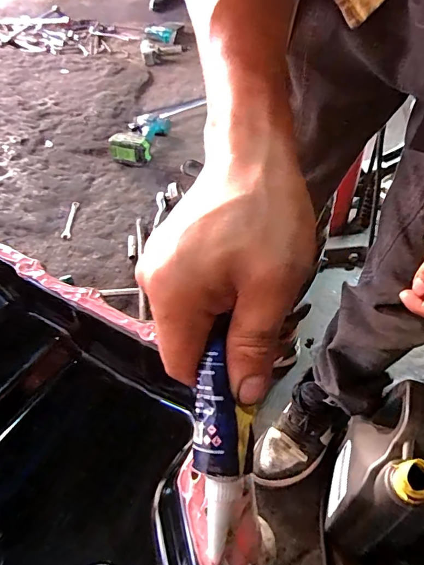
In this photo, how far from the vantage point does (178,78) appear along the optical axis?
2.06 m

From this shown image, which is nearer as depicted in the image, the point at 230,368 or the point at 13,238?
the point at 230,368

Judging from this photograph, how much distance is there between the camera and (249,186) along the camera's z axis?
0.18 meters

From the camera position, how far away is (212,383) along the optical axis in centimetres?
19.5

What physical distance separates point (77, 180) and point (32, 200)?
17.6 cm

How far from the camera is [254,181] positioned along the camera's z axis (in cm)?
18.3

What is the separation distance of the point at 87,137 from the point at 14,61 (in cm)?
84.8

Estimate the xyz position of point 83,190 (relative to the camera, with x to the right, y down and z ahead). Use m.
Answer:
(-0.431, -0.308, 1.440)

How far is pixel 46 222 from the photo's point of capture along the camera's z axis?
4.284ft

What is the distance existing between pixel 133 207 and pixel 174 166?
0.27 meters

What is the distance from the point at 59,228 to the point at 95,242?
13.1 centimetres

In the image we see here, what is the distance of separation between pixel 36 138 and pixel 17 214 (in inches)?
16.87

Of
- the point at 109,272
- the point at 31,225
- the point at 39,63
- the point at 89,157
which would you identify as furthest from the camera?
the point at 39,63

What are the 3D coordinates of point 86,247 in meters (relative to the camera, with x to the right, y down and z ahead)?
(-0.363, -0.102, 1.241)

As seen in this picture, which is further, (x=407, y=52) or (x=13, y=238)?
(x=13, y=238)

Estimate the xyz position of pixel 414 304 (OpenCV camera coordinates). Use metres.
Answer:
(0.177, 0.019, 0.375)

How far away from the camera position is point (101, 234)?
1286mm

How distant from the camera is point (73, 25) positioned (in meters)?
2.47

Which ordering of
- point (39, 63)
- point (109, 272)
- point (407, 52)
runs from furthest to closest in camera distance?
point (39, 63) > point (109, 272) > point (407, 52)

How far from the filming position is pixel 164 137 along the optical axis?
168.5cm

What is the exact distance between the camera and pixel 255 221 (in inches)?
6.89

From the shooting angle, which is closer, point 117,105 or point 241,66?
point 241,66

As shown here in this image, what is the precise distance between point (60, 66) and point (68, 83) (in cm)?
14.7
